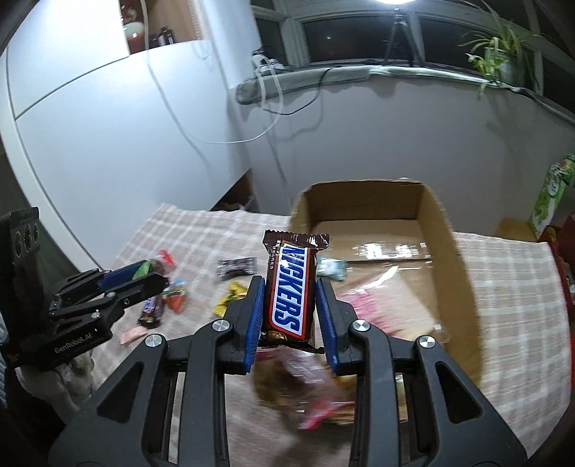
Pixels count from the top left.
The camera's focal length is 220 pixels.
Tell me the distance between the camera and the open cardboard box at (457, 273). 6.3in
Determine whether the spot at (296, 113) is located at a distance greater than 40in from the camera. No
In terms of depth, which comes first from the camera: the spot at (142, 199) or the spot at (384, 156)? The spot at (142, 199)
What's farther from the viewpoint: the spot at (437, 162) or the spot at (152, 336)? The spot at (437, 162)
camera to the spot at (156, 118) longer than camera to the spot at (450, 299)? Yes
